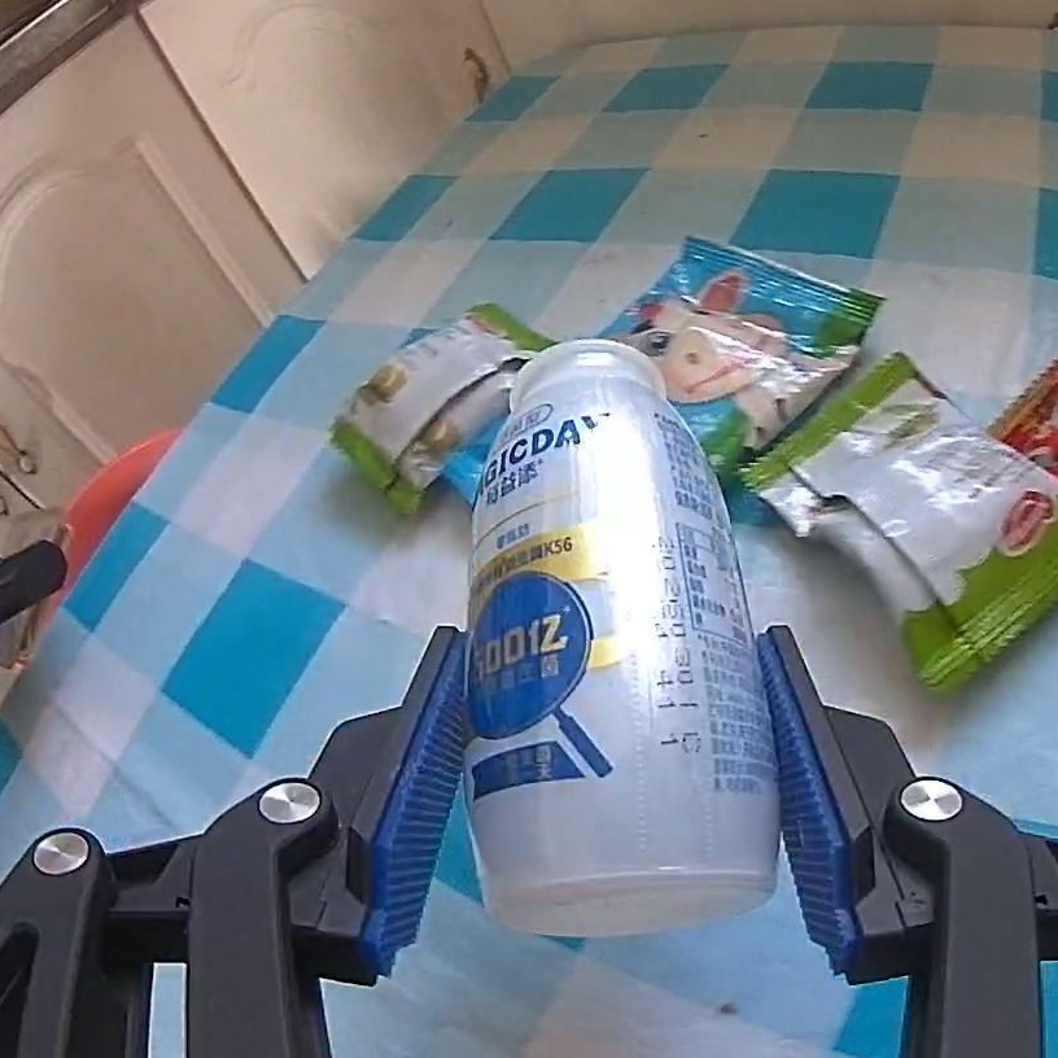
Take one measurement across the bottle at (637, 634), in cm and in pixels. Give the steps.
Real span ≈ 3.8 cm
Edges: (467, 648), (749, 625)
Apparent span = sqrt((749 - 467)^2 + (648 - 625)^2) = 283 px
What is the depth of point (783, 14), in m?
0.420
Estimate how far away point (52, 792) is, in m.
0.208
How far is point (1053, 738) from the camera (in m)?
0.145
